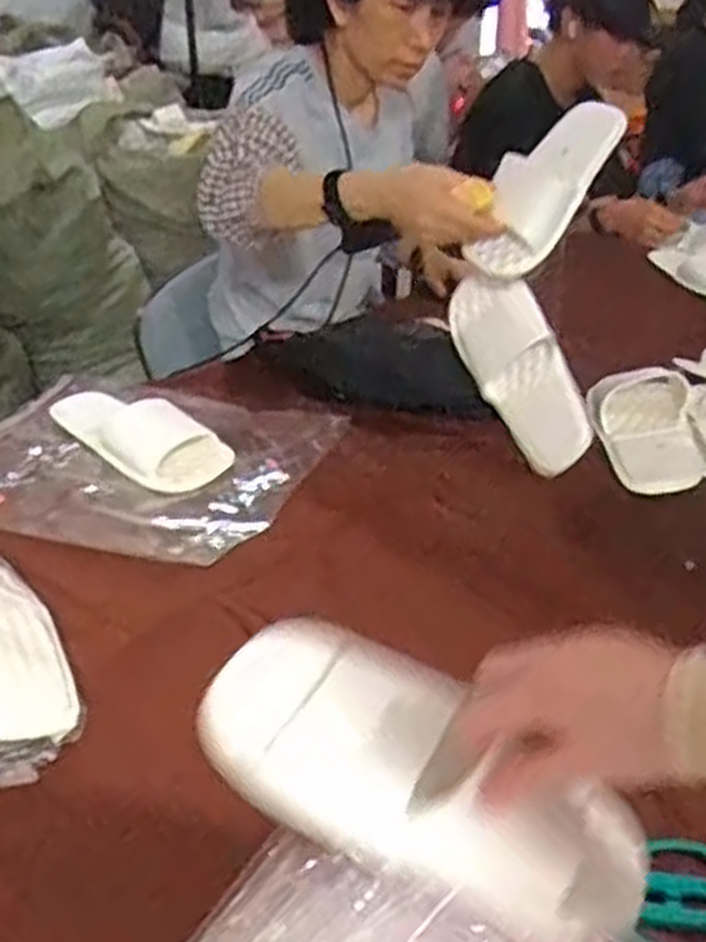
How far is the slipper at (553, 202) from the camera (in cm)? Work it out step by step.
Edges: (593, 101), (487, 276)
True size across the view ≈ 21.4 cm
Size in pixels = √((593 − 487)² + (276 − 101)²) = 205 px
Focal length ≈ 1000 px
Depth = focal length × true size ÷ size in pixels = 1000 × 21.4 ÷ 205 = 104.4 cm
